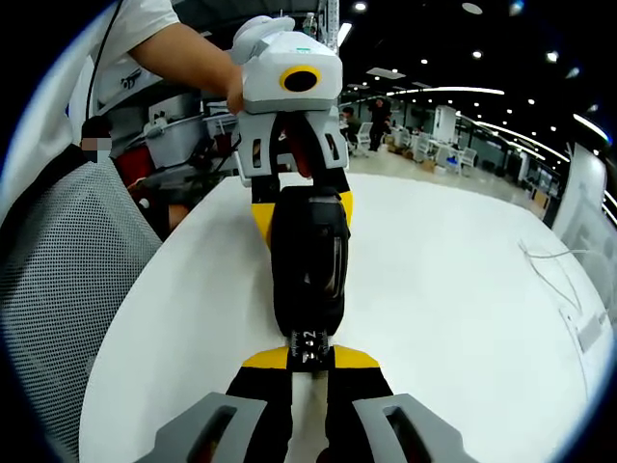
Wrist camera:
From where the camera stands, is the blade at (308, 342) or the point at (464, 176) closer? the blade at (308, 342)
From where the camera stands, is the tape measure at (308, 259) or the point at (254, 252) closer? the tape measure at (308, 259)
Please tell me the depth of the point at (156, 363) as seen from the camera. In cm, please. 10.6 centimeters
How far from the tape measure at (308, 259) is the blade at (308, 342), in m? 0.053 meters
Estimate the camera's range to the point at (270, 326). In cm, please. 15.1 centimeters
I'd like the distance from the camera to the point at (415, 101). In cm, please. 370.6 centimeters
